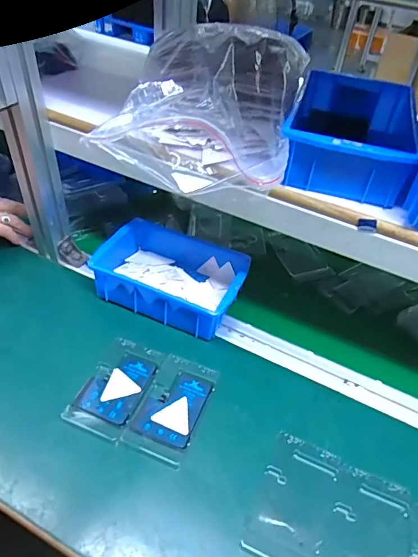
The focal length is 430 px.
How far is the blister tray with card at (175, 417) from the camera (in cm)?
51.6
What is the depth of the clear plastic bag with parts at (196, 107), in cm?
48.0
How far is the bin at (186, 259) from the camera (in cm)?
63.7
